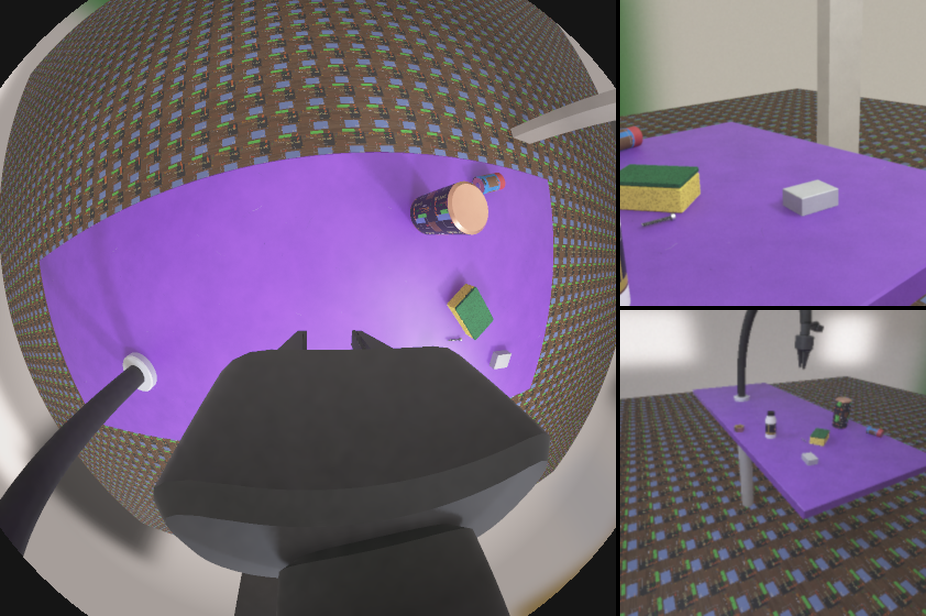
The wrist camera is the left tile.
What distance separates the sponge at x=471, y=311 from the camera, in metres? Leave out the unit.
0.337

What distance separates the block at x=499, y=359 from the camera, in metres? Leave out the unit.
0.379

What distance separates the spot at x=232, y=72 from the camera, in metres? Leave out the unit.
0.835

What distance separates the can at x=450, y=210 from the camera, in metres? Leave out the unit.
0.218

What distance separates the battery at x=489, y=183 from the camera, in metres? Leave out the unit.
0.276

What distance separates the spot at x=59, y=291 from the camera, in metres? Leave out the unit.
0.377

